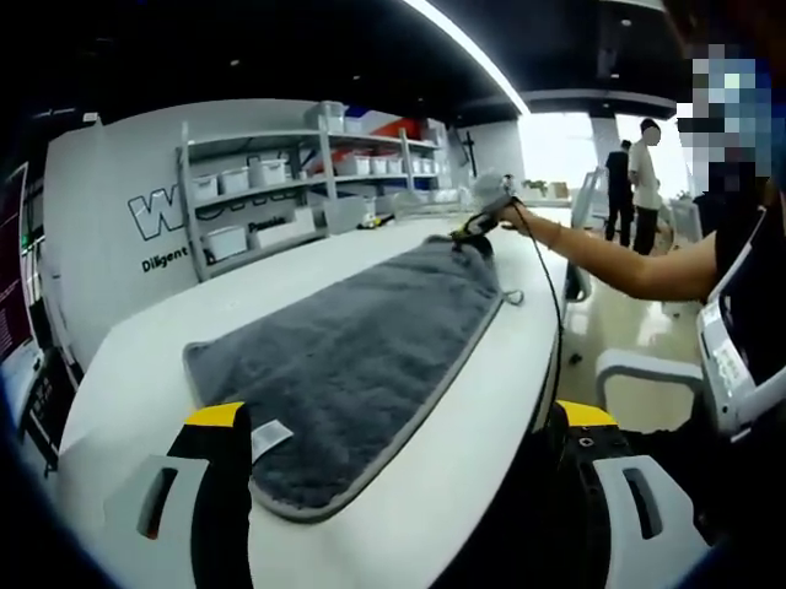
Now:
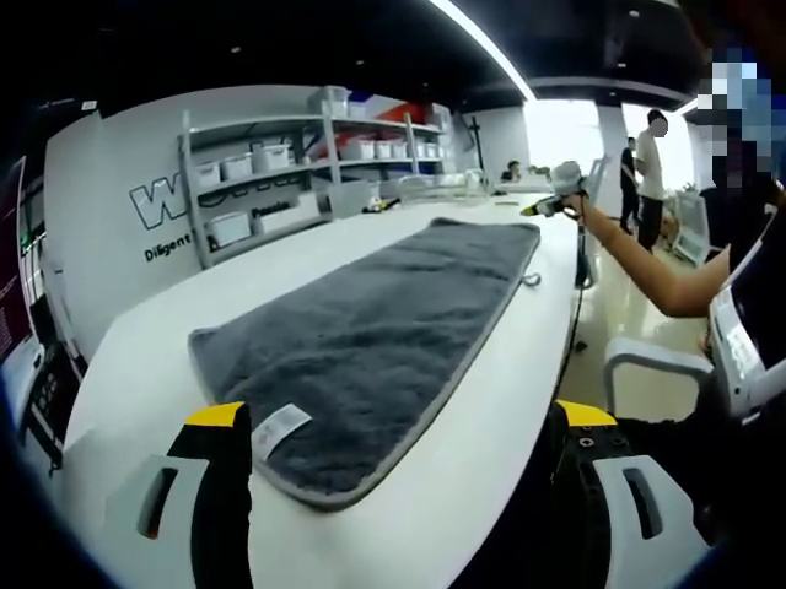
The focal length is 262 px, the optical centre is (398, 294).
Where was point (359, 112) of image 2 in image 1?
[355, 127]
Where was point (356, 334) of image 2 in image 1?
[342, 352]
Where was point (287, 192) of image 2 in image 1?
[284, 206]
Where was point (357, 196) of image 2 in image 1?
[353, 212]
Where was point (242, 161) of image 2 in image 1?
[239, 175]
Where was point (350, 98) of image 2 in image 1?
[346, 114]
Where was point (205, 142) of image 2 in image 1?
[203, 155]
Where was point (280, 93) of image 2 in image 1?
[278, 108]
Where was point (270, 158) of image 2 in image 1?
[267, 173]
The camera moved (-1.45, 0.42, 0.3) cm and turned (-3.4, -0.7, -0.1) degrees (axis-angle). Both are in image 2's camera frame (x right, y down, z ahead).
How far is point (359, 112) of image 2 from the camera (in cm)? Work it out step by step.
Same point in image 1: (355, 127)
Lens distortion: too large to triangulate
Depth: about 264.9 cm
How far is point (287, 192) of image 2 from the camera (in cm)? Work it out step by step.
Same point in image 1: (284, 206)
Lens distortion: too large to triangulate
Depth: about 273.1 cm
